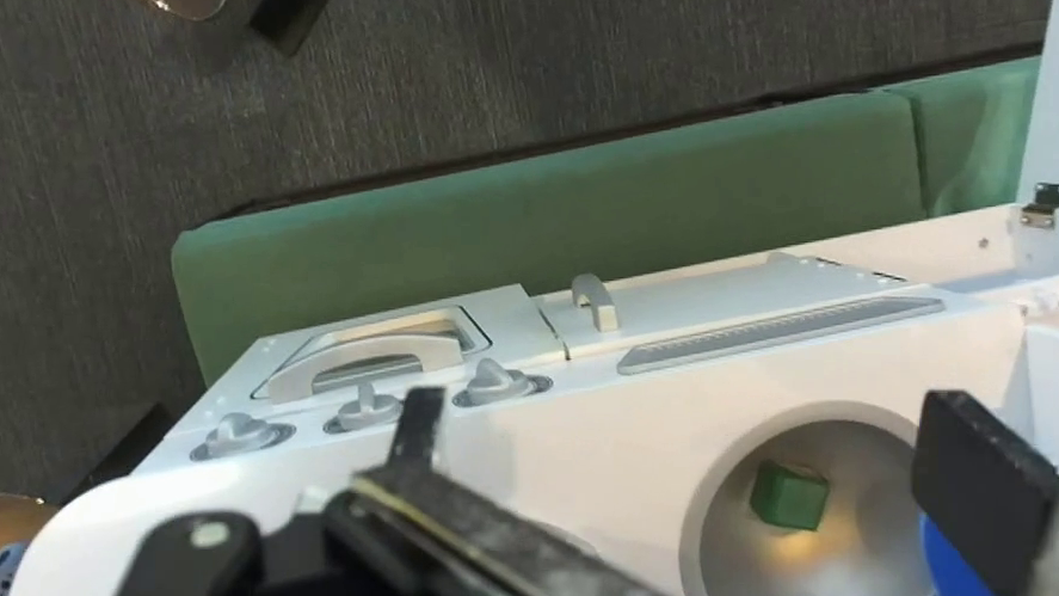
(1) i need the depth for the small green block located at (789, 498)
I need it in centimetres.
Solution: The depth is 48.0 cm.
(2) 2.4 cm of clearance, enough for the small green block located at (789, 498)? Reply YES or NO.
Solution: NO
